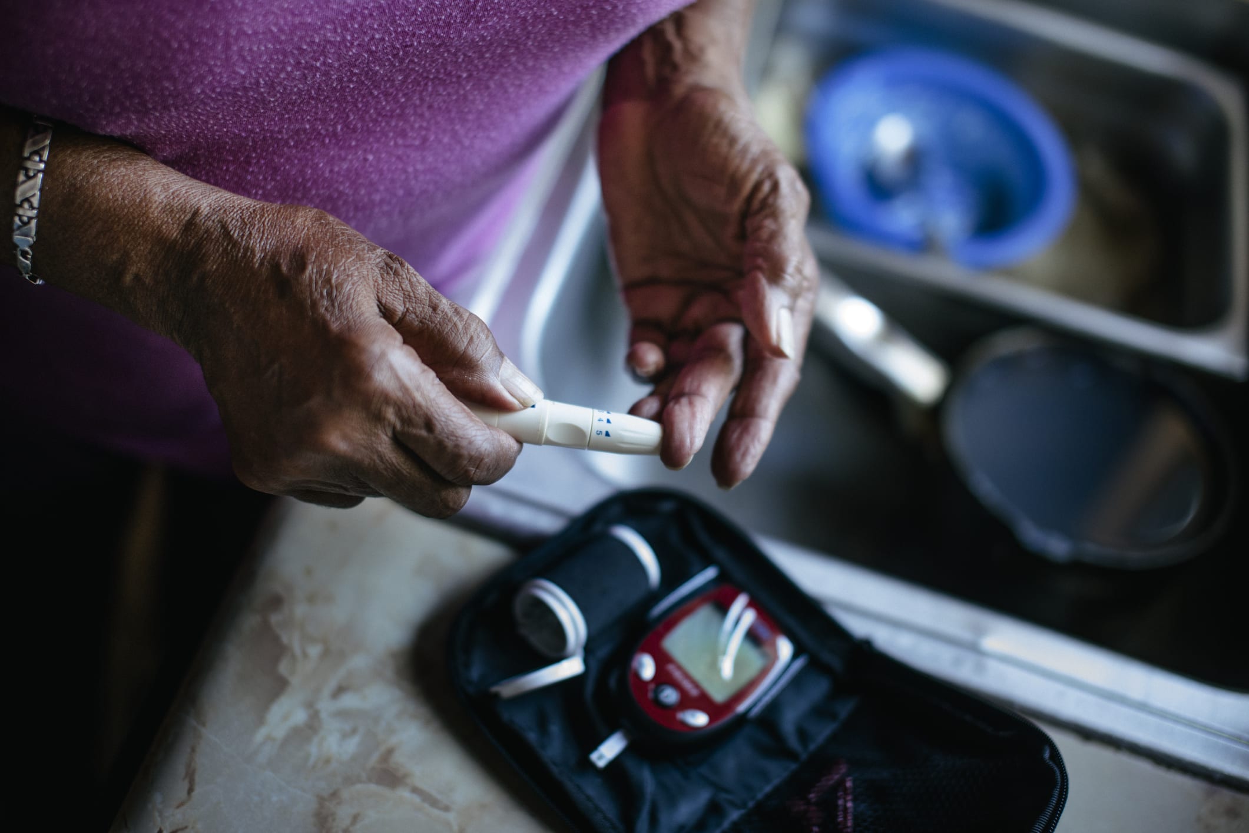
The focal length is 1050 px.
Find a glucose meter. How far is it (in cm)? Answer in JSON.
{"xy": [699, 667], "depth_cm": 43.0}
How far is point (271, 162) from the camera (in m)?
0.390
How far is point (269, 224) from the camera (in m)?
0.351
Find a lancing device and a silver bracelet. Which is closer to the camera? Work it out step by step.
Lancing device: at (576, 427), depth: about 39.6 cm
Silver bracelet: at (30, 192), depth: about 35.0 cm
Depths: 35.0 < 39.6
Closer to the camera: silver bracelet
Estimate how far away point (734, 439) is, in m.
0.438
